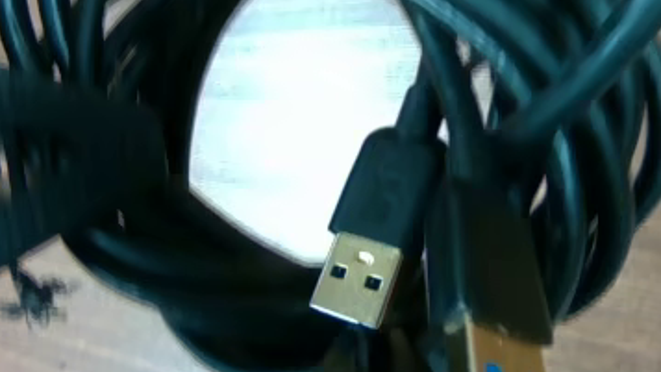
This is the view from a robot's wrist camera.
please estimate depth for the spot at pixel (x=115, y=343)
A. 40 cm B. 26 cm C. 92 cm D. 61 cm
A
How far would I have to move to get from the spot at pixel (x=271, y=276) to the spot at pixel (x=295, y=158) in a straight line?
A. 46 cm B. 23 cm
B
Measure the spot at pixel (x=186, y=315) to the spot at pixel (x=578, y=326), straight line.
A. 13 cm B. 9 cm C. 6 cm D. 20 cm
D
